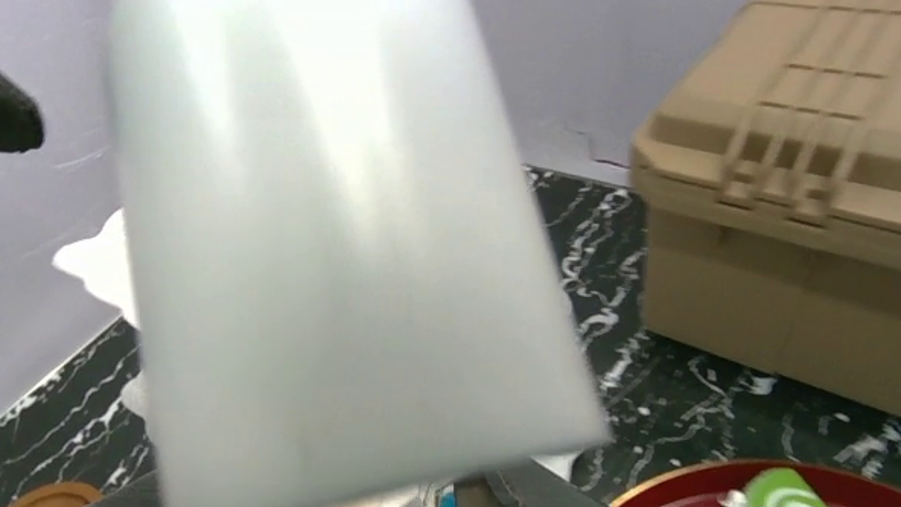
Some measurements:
The dark red tray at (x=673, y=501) sits 36.5 cm from the gripper's fingertips.
